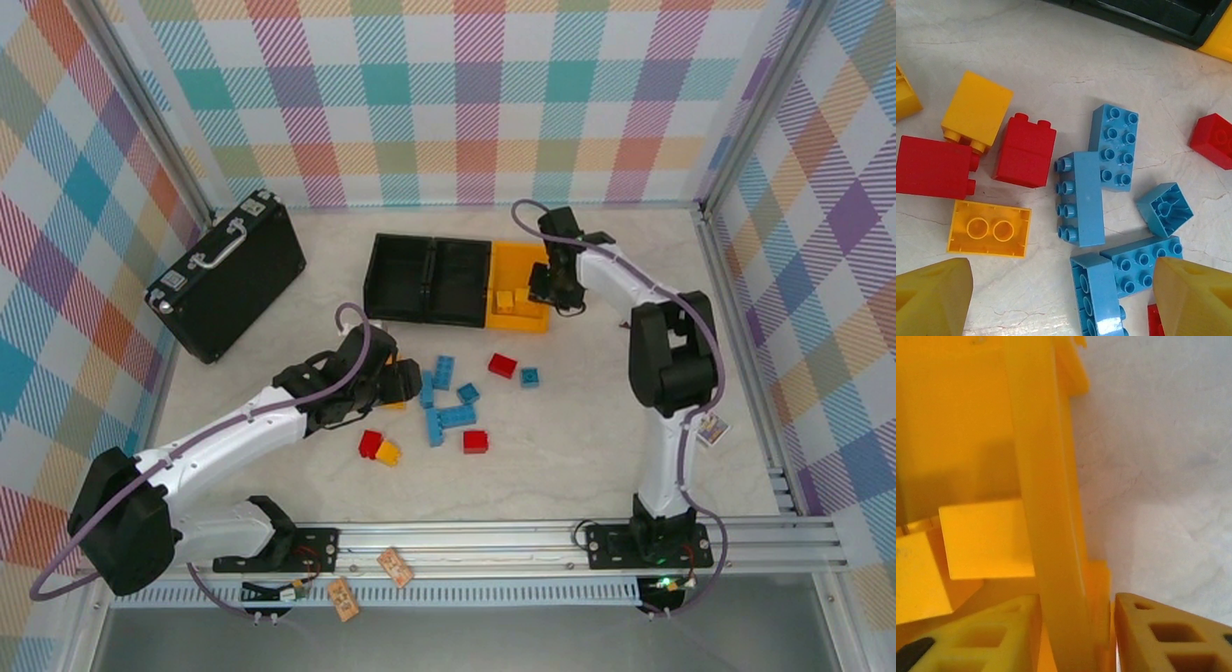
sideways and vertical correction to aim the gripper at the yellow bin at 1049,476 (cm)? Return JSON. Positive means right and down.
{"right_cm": -0.6, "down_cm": -5.2}
